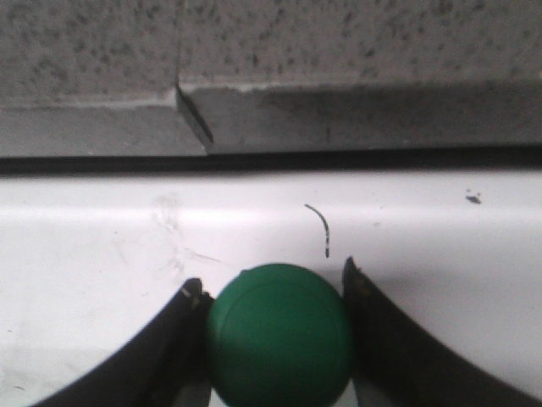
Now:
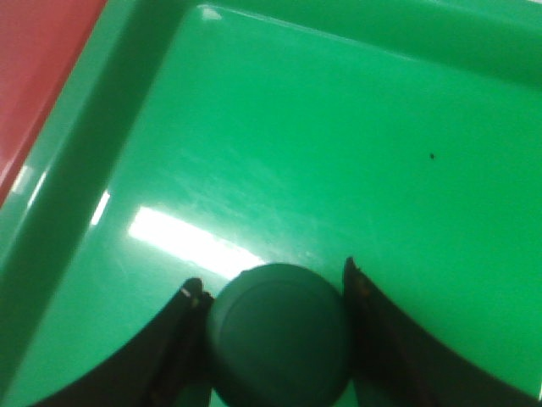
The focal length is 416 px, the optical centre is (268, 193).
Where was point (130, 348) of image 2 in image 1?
on the gripper
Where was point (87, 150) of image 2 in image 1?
out of view
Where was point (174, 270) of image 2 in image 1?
out of view
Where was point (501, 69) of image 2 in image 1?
out of view
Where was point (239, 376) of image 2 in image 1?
on the gripper
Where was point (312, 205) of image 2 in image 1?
out of view
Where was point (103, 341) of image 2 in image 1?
out of view
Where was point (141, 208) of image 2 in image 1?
out of view
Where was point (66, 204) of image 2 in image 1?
out of view
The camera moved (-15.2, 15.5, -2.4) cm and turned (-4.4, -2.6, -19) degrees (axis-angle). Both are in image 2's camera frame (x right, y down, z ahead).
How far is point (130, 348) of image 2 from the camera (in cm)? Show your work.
In image 1: it moves with the camera, so can't triangulate
Depth ≈ 7.2 cm
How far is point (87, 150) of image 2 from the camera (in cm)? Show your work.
In image 1: out of view, so can't triangulate
Depth ≈ 19.3 cm
